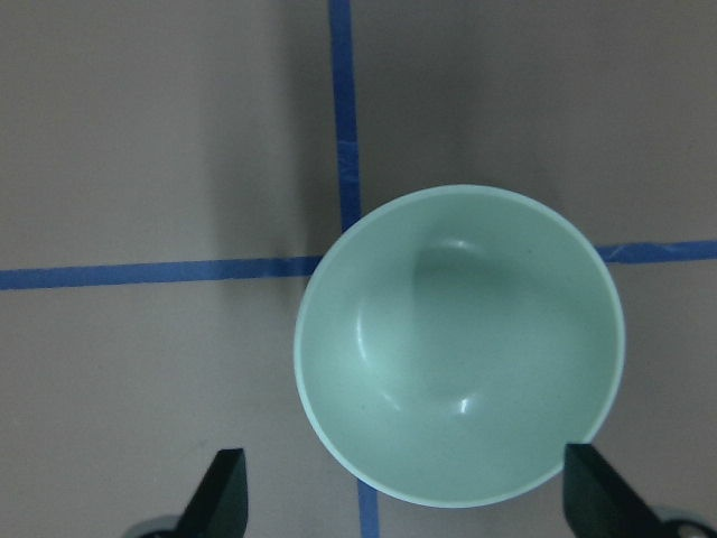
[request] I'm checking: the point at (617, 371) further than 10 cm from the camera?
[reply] yep
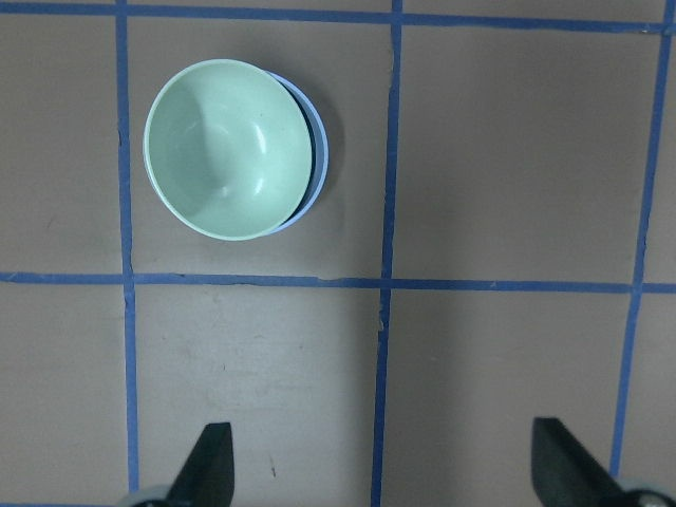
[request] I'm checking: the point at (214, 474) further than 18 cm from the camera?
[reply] nope
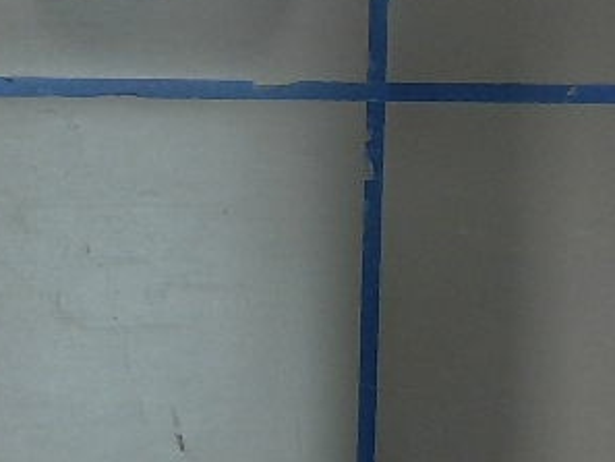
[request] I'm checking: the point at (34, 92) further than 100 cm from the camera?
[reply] nope
